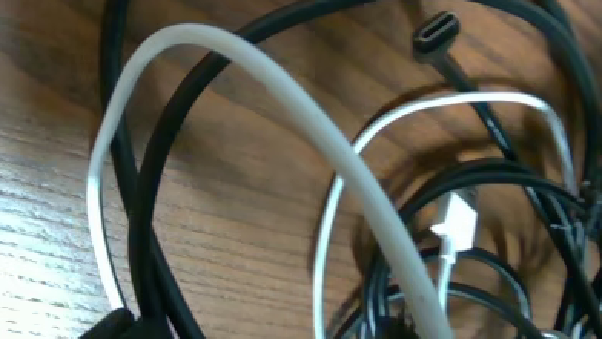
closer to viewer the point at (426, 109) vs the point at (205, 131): The point at (205, 131).
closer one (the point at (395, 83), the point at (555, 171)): The point at (395, 83).
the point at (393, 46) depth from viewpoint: 14.8 cm.
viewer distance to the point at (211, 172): 13.5 cm.
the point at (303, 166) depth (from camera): 14.7 cm.
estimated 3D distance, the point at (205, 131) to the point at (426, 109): 7.2 cm.
